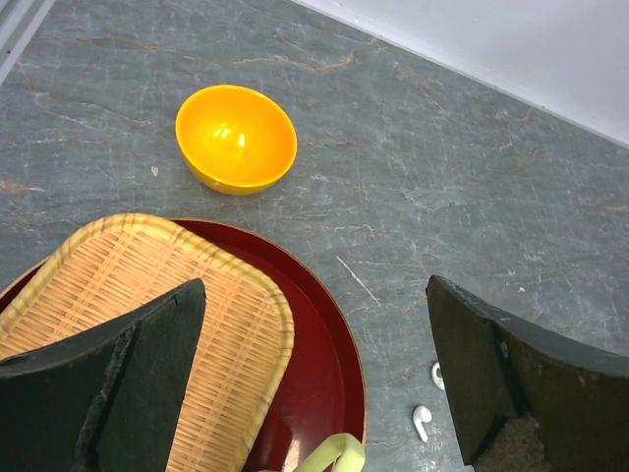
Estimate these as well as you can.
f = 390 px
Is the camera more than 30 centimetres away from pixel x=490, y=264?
yes
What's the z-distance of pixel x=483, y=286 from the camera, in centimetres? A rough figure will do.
~47 centimetres
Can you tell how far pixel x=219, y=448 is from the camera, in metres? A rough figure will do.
~0.28 metres
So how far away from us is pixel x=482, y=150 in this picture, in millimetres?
~563 millimetres
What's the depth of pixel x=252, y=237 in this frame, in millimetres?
~355 millimetres
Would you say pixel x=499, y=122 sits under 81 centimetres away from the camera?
yes
